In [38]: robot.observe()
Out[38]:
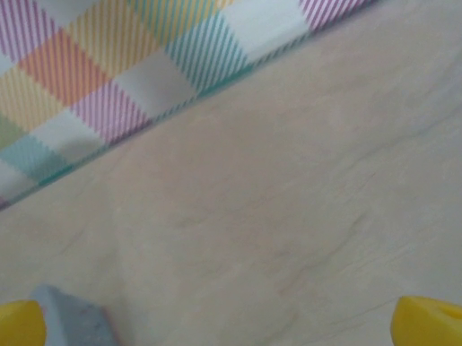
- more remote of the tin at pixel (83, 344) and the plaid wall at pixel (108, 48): The plaid wall.
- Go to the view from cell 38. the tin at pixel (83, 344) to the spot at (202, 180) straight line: 20 cm.
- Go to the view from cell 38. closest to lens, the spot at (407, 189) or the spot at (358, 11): The spot at (407, 189).
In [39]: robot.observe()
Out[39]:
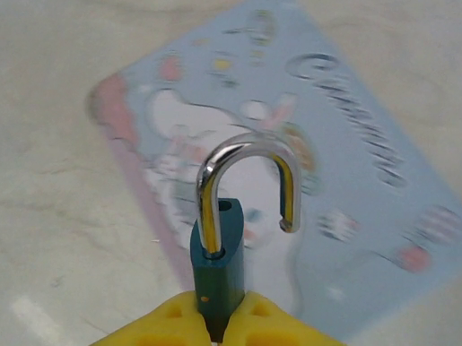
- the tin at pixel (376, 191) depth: 17 cm.
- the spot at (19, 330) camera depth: 23 cm.
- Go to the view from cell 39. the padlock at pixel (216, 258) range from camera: 8 cm.
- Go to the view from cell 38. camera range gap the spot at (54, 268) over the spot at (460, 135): 16 cm.
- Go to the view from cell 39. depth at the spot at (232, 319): 8 cm.
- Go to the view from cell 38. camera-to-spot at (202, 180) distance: 40 cm.
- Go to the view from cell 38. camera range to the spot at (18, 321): 8 cm.
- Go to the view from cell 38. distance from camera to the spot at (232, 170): 39 cm.
